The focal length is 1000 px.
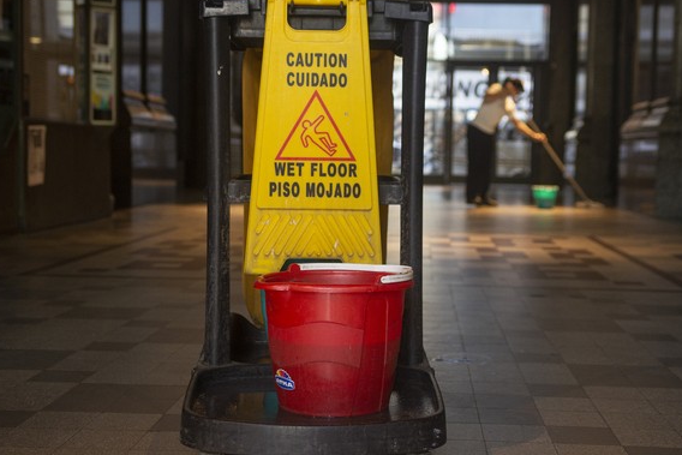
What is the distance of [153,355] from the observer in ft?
14.7

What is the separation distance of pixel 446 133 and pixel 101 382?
60.1 feet

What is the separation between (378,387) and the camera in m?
2.82

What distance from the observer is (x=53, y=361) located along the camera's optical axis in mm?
4371

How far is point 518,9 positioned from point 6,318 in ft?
58.8

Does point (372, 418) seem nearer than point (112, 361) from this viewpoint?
Yes

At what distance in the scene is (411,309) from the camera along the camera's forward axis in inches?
126

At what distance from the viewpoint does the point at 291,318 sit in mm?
2732

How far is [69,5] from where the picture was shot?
33.9 ft

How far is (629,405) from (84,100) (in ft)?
27.4

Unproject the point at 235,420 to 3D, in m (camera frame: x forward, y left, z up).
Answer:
(2.76, 0.29, -0.53)

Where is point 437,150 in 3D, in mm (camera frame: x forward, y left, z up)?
(22010, -2142, 1703)

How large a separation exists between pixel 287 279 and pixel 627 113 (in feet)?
49.0

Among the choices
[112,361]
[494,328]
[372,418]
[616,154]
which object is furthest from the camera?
[616,154]

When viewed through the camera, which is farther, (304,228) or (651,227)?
(651,227)

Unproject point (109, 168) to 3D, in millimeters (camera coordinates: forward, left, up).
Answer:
(11658, 2687, 685)

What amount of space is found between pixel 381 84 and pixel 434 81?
18.4 metres

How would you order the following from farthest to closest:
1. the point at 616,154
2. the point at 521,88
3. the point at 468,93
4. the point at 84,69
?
the point at 468,93 > the point at 616,154 > the point at 521,88 > the point at 84,69

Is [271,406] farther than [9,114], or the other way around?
[9,114]

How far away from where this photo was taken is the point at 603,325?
531 cm

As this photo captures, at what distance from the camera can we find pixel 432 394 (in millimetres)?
2993

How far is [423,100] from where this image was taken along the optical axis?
10.2ft

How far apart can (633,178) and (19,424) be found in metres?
11.8
